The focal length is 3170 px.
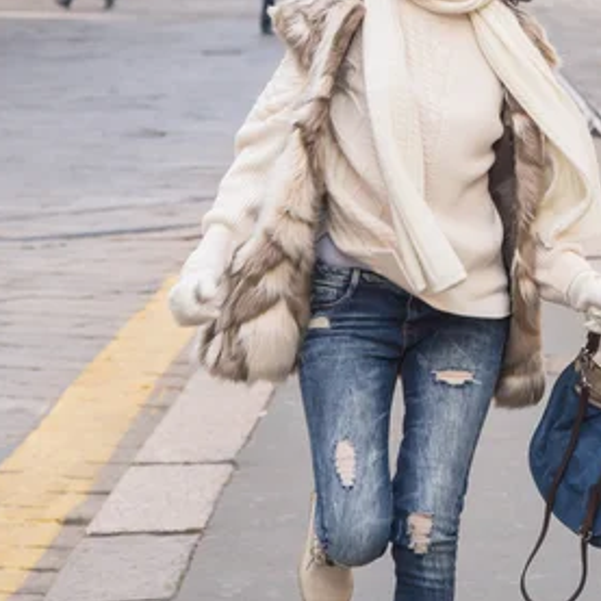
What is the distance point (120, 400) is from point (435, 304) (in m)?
4.17

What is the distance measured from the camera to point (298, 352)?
480cm

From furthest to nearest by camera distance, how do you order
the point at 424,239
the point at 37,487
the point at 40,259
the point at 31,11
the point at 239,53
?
the point at 31,11 > the point at 239,53 > the point at 40,259 > the point at 37,487 > the point at 424,239

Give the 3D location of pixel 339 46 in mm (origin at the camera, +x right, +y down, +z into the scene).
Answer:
(59, -385, 4811)

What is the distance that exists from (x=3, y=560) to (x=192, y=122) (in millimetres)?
12672

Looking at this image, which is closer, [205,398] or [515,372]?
[515,372]

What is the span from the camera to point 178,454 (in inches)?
298

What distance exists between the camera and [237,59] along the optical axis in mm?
26492

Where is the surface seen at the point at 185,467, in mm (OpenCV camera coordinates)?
(-268, 389, 7415)

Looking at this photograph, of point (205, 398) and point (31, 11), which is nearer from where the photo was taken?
point (205, 398)

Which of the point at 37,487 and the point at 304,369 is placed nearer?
the point at 304,369

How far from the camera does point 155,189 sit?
1494 centimetres

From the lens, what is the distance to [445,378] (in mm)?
4756

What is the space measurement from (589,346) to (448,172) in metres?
0.34

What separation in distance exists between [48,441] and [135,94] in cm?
1391

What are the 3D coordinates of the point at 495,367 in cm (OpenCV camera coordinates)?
(30, 10, 482)

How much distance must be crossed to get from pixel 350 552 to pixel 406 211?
52 cm

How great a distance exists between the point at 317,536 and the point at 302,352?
0.29 metres

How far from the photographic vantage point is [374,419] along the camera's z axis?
15.6 feet

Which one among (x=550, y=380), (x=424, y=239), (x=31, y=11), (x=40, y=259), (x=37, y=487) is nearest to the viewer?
(x=424, y=239)

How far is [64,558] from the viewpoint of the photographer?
22.2 ft

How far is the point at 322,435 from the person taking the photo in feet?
15.6

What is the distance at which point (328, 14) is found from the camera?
484 centimetres
